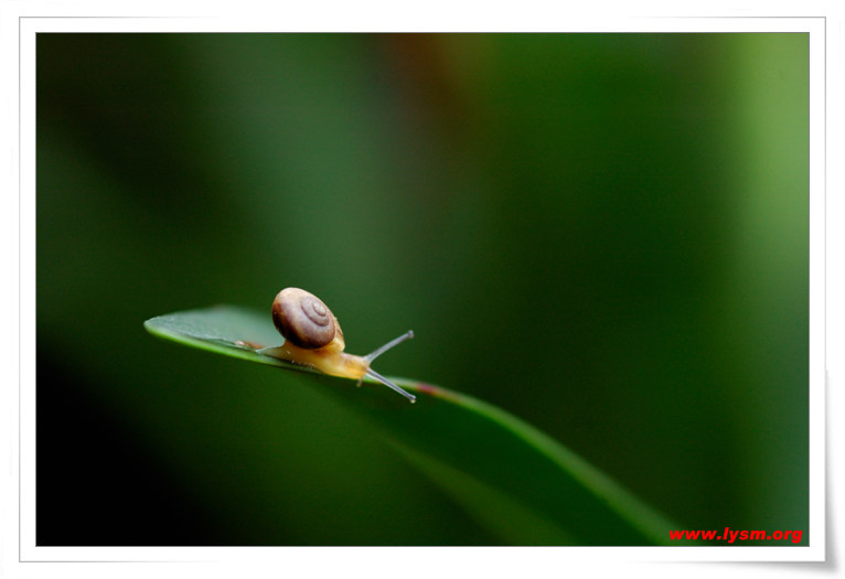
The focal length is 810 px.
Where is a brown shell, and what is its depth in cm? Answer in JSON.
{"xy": [303, 319], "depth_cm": 8.7}
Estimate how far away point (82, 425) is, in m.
0.10
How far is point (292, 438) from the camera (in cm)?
10.5
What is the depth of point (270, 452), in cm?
10.4
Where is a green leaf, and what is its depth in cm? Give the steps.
Location: (458, 447)
Edge pixels: (153, 319), (661, 544)
Size in pixels = √((661 - 153)² + (544 - 319)²) = 556 px
Physical size ≈ 5.0 cm
Distance = focal length · physical size / size in pixels = 810 · 5.0 / 556 = 7.3 cm
